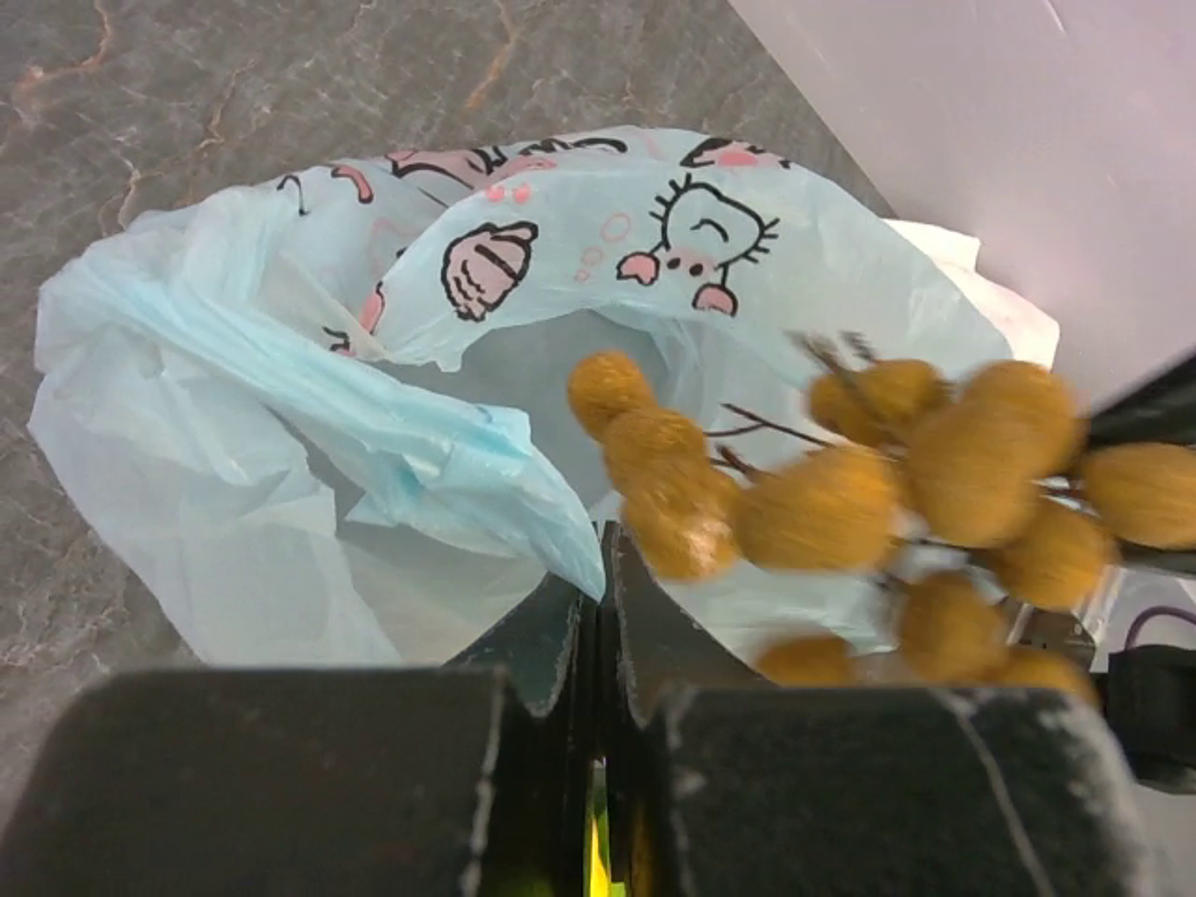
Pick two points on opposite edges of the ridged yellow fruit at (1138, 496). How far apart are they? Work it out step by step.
Real span ~ 1.9 cm
Opposite edges: (1138, 443), (1138, 542)
Span in pixels = 542 - 443 = 99 px
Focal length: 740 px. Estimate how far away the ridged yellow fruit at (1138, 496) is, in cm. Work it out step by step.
Distance = focal length * real span / span in pixels = 740 * 1.9 / 99 = 14.2 cm
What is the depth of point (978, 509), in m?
0.13
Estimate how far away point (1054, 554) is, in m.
0.14
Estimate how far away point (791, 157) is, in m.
0.61
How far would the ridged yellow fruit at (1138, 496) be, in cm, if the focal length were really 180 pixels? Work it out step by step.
Distance = focal length * real span / span in pixels = 180 * 1.9 / 99 = 3.5 cm
